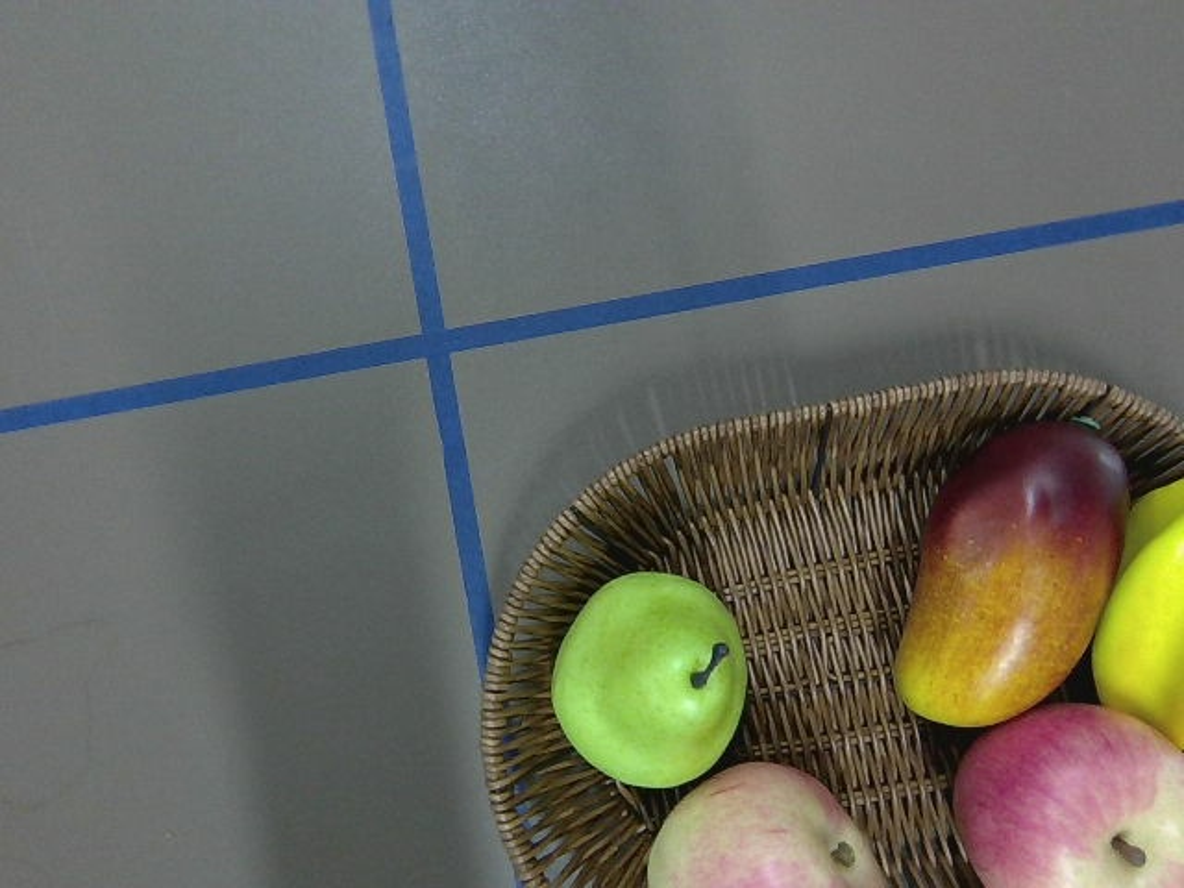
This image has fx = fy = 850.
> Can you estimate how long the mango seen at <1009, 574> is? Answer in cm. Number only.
11.3
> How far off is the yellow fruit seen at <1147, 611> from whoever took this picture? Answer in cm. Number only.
29.4
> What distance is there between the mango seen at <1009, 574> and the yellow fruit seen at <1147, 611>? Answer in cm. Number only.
4.8
